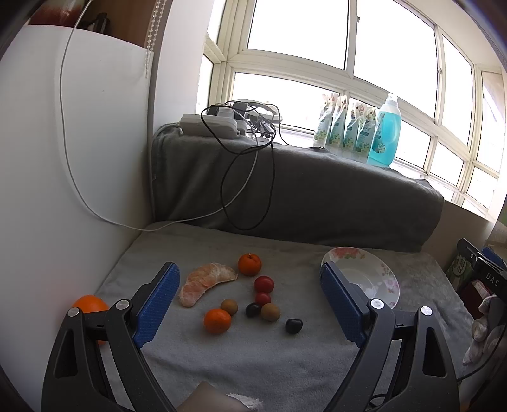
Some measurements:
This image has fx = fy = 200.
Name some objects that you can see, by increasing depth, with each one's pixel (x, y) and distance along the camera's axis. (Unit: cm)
1. brown longan: [270, 312]; 24.9 cm
2. brown longan: [230, 305]; 25.0 cm
3. red cherry tomato: [261, 299]; 27.2 cm
4. red cherry tomato: [263, 283]; 29.2 cm
5. peeled pomelo segment: [207, 276]; 29.2 cm
6. white floral plate: [361, 267]; 35.7 cm
7. white power strip: [224, 127]; 37.3 cm
8. blue liquid bottle: [384, 146]; 62.5 cm
9. detergent refill pouch: [358, 109]; 63.9 cm
10. detergent refill pouch: [367, 123]; 65.4 cm
11. detergent refill pouch: [335, 137]; 70.1 cm
12. detergent refill pouch: [321, 133]; 70.5 cm

